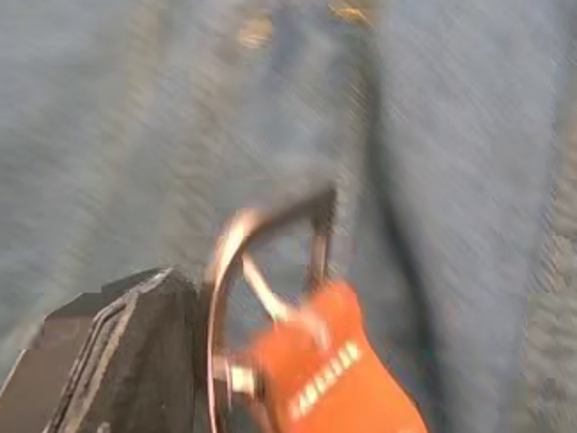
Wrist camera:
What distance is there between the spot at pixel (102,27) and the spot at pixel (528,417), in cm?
Around 16.7 cm, point to point.
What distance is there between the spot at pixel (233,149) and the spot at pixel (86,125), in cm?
Around 5.2 cm, point to point.
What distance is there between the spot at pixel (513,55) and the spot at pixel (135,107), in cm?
Around 10.0 cm, point to point.
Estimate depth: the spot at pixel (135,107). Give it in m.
Estimated at 0.195 m.
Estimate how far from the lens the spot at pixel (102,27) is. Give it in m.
It's roughly 0.220 m from the lens.
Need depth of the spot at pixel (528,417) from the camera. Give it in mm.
I'd estimate 127 mm.
